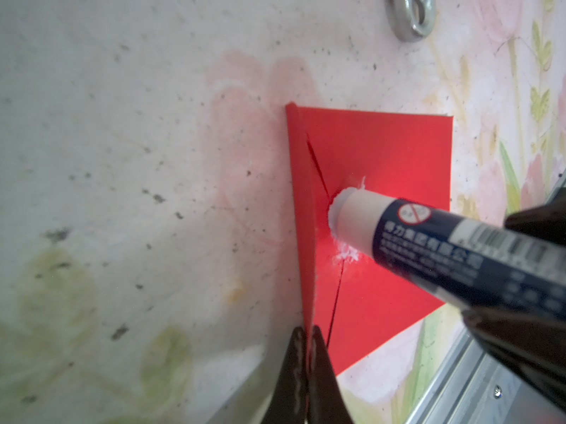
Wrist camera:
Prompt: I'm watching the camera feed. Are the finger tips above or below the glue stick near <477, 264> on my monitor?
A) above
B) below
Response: B) below

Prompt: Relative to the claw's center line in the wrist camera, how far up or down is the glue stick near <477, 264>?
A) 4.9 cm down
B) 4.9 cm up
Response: B) 4.9 cm up

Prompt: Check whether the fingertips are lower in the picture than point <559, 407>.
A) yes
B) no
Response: B) no

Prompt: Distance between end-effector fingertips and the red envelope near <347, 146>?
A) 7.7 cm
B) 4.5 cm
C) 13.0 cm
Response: A) 7.7 cm

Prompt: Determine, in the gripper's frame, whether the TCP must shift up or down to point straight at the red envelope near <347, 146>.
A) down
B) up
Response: B) up

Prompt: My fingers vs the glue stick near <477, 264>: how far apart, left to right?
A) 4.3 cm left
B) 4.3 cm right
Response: B) 4.3 cm right

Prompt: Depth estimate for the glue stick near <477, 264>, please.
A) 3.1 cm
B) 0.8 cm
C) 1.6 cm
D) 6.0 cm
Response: D) 6.0 cm

